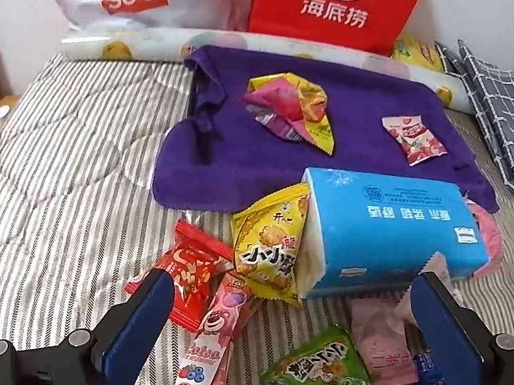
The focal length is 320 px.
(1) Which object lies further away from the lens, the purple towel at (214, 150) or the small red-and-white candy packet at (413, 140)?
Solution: small red-and-white candy packet
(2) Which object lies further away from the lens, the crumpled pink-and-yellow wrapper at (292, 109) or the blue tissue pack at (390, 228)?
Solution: crumpled pink-and-yellow wrapper
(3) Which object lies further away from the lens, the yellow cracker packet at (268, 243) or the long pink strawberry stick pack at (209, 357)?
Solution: yellow cracker packet
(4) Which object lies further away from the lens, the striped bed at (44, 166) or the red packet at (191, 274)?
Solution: striped bed
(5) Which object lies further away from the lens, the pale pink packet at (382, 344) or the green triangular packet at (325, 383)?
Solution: pale pink packet
